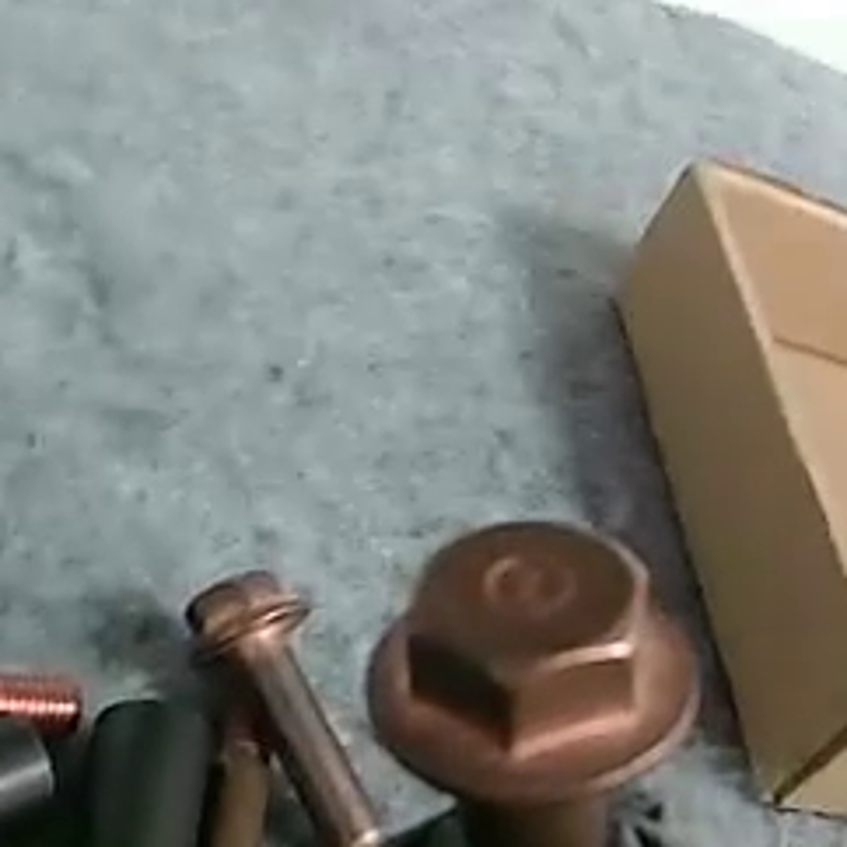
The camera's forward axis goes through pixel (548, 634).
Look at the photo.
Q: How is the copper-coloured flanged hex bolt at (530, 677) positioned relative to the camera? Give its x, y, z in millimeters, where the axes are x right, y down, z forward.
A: (-1, 2, 93)
